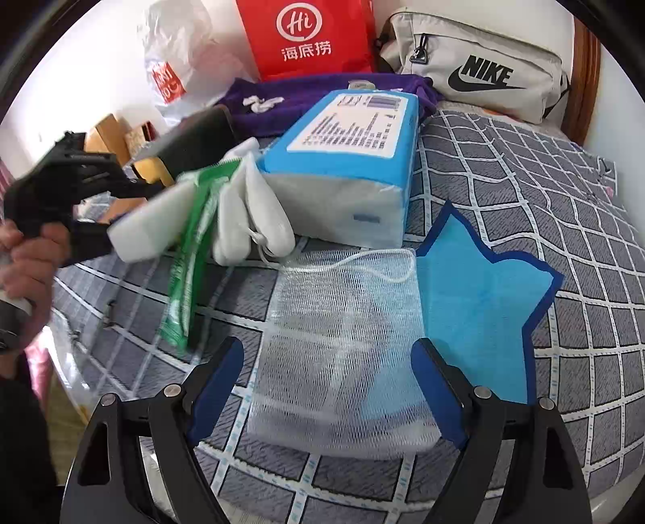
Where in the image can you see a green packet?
(193, 258)

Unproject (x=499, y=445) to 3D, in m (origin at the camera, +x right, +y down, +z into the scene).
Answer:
(0.046, 0.046, 0.043)

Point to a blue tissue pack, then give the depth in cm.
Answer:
(350, 148), 12.5 cm

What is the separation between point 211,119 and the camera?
229mm

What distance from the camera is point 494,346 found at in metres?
0.104

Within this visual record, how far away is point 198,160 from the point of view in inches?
9.25

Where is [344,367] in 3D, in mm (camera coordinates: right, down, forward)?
(8, 45, 116)

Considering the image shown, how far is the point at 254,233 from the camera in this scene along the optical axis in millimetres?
127

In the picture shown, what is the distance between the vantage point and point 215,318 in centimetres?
14.2

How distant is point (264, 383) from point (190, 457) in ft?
0.252

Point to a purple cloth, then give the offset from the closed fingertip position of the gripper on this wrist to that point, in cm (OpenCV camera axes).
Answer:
(298,100), offset (-5.0, -32.6, 21.0)

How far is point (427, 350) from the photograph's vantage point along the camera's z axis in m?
0.095

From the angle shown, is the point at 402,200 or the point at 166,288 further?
the point at 166,288

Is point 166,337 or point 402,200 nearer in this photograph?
point 402,200

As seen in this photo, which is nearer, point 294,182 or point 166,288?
point 294,182

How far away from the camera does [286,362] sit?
0.401 ft

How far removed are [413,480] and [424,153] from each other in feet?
0.825

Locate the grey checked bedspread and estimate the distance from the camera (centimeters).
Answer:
[524, 169], 18.4 centimeters

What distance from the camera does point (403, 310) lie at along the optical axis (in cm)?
12.6

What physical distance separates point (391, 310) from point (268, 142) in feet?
0.814

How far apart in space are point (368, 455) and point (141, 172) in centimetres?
33.1

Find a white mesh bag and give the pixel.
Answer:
[338, 343]
